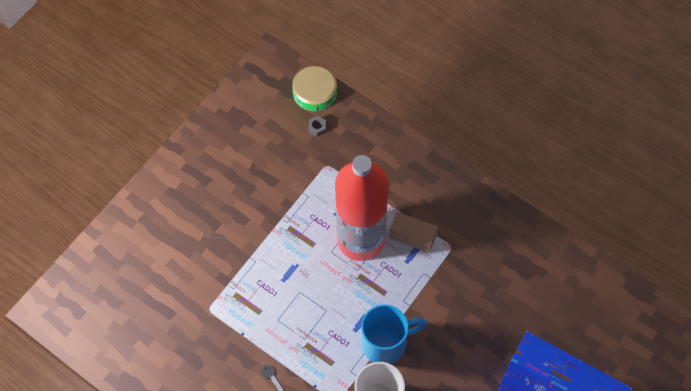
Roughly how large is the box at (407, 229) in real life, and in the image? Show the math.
Actual span ≈ 8.0 cm
Edges: (392, 224), (434, 239)
Span in pixels = √((434 - 392)² + (239 - 224)²) = 45 px
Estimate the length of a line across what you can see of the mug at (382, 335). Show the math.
Actual span ≈ 9.6 cm
Edges: (366, 356), (401, 312)
Span in pixels = √((401 - 366)² + (356 - 312)²) = 56 px
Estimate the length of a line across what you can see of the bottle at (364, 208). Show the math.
Actual span ≈ 8.4 cm
Edges: (336, 208), (386, 208)
Span in pixels = 386 - 336 = 50 px
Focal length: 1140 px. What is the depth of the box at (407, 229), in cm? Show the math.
Depth = focal length · actual span / span in pixels = 1140 · 8.0 / 45 = 202.7 cm
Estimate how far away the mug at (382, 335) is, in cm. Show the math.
Depth = focal length · actual span / span in pixels = 1140 · 9.6 / 56 = 195.4 cm
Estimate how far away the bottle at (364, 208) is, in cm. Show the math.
Depth = focal length · actual span / span in pixels = 1140 · 8.4 / 50 = 191.5 cm
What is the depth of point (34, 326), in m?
2.018
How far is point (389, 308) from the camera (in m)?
1.939
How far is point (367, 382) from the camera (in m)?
1.944
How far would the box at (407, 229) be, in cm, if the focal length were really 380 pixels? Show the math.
Depth = focal length · actual span / span in pixels = 380 · 8.0 / 45 = 67.6 cm
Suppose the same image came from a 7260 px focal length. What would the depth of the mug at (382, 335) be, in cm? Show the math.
Depth = focal length · actual span / span in pixels = 7260 · 9.6 / 56 = 1244.6 cm
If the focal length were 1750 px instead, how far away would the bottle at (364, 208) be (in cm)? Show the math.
Depth = focal length · actual span / span in pixels = 1750 · 8.4 / 50 = 294.0 cm
